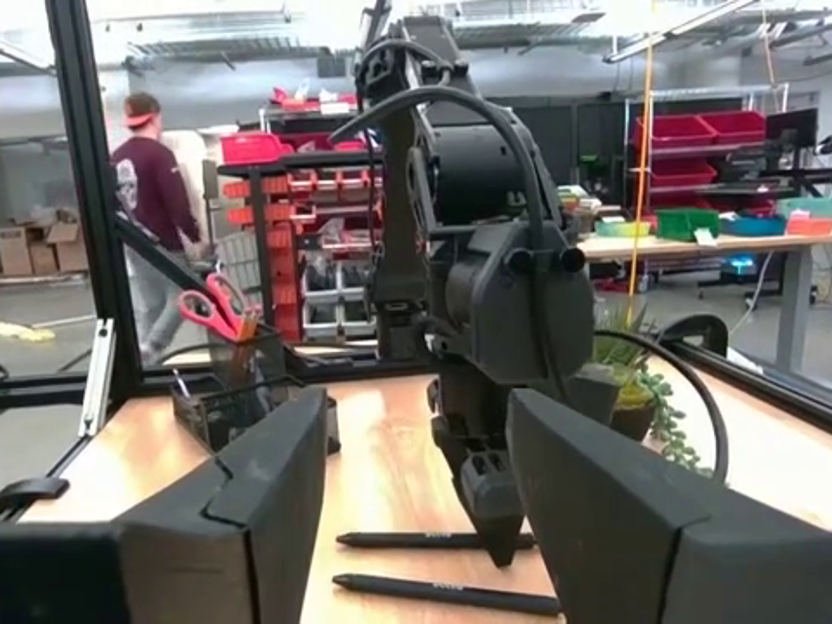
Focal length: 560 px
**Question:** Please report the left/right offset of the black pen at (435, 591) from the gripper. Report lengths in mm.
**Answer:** right: 34

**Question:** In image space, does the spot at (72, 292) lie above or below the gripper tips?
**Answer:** above

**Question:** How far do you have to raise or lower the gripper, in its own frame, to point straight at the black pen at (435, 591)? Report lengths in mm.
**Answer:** down: 224

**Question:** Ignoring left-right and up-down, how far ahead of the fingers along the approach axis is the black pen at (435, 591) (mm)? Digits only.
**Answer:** 165

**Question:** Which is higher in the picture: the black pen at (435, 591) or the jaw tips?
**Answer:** the jaw tips

